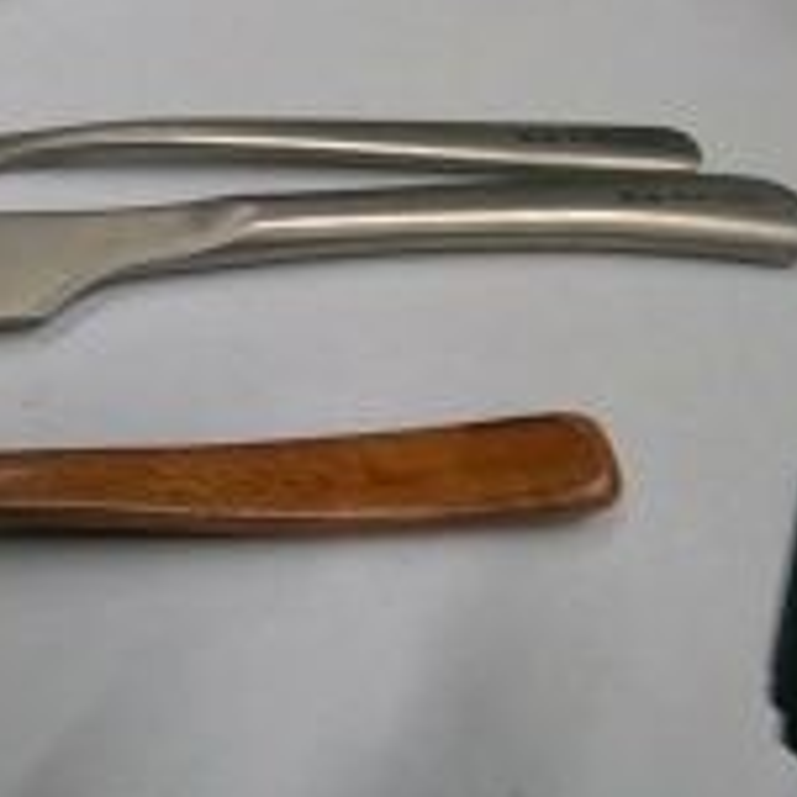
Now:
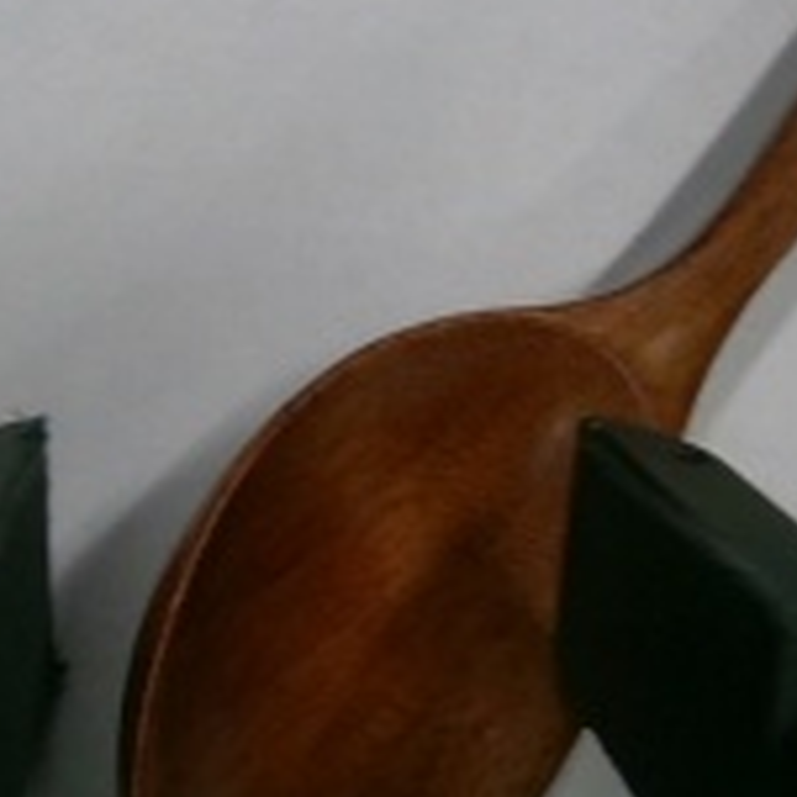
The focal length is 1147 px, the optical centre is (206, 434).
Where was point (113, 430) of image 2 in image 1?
out of view
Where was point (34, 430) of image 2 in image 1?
on the gripper
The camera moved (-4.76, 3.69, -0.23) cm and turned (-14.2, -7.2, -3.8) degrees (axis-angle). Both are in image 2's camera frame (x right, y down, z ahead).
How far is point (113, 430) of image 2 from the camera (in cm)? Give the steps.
Same point in image 1: out of view, so can't triangulate
Depth by eye ≈ 11.8 cm
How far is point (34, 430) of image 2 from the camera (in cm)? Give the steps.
Same point in image 1: it moves with the camera, so can't triangulate
Depth by eye ≈ 11.1 cm
